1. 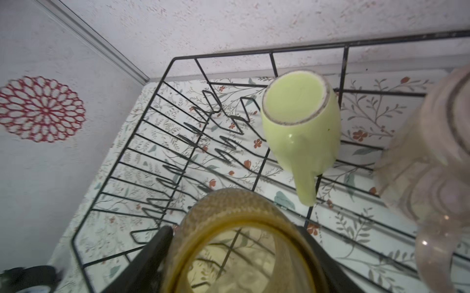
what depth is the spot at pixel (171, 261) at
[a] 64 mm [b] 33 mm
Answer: a
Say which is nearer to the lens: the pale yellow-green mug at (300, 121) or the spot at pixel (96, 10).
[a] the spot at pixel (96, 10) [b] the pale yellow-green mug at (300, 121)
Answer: b
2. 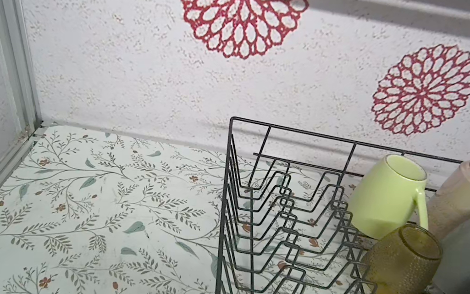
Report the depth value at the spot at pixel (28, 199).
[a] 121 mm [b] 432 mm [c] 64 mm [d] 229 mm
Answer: b
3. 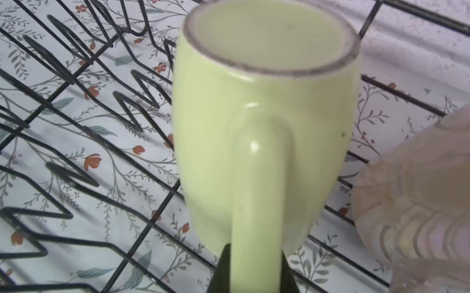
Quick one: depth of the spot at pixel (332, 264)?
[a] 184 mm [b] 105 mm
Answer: a
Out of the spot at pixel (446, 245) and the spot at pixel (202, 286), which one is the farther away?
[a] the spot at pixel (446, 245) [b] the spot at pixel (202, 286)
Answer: b
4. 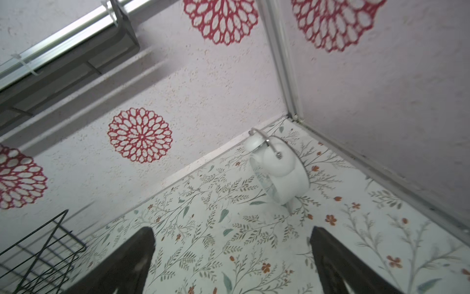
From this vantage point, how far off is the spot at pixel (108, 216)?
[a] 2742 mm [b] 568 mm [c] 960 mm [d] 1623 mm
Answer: b
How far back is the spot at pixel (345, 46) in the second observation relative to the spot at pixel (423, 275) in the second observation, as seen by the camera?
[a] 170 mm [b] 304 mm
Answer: a
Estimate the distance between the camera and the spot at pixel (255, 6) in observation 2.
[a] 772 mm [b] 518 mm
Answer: b
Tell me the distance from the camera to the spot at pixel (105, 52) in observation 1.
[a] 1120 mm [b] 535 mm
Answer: b
